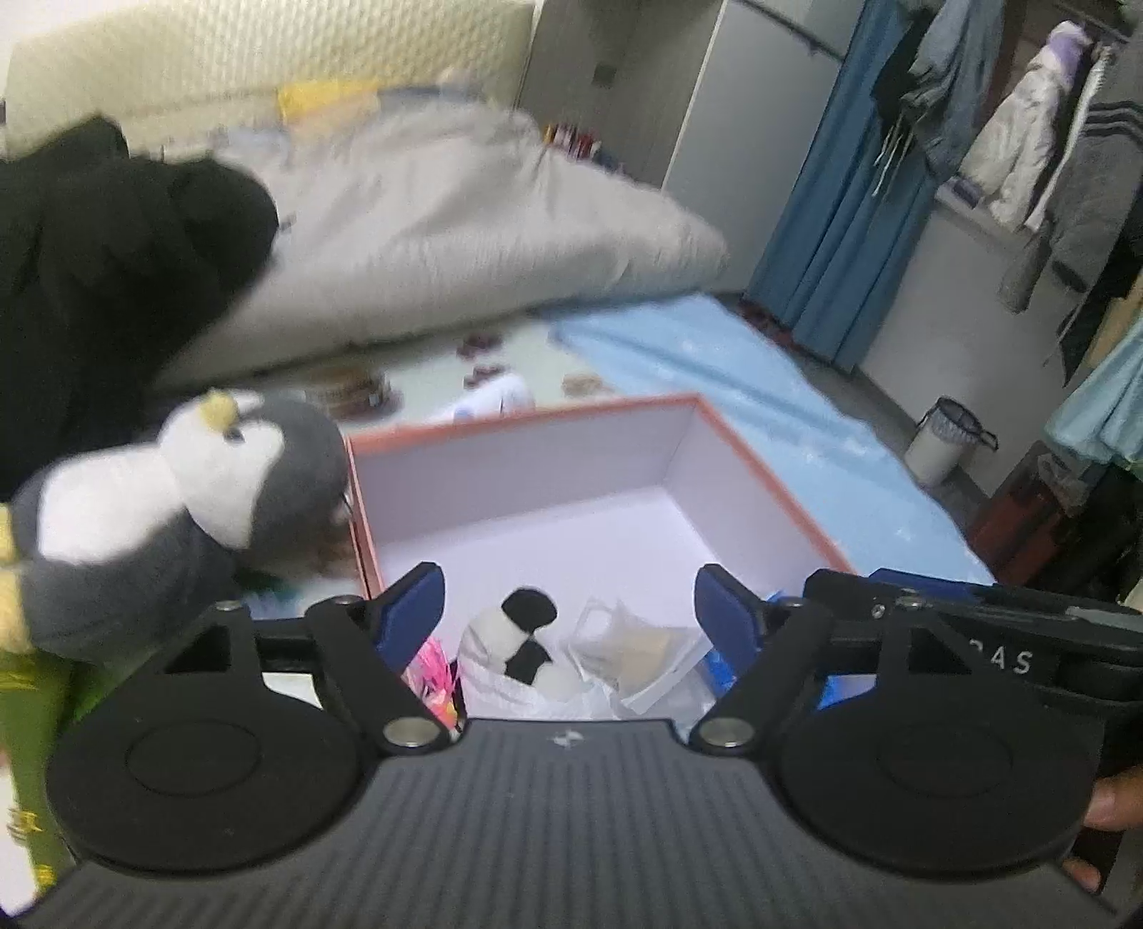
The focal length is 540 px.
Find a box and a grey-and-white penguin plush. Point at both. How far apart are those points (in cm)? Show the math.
Box: pixel (613, 501), depth ≈ 51.3 cm
Grey-and-white penguin plush: pixel (116, 543), depth ≈ 24.1 cm
Gap across the image ≈ 32.6 cm
Depth gap = 51.3 - 24.1 = 27.2 cm
Straight-line distance = sqrt(gap across the image^2 + depth gap^2) = sqrt(32.6^2 + 27.2^2) = 42.5 cm
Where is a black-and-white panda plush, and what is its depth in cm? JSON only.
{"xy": [506, 630], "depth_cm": 33.2}
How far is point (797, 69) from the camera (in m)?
1.514
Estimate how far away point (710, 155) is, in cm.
166.9
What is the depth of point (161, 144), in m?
1.047
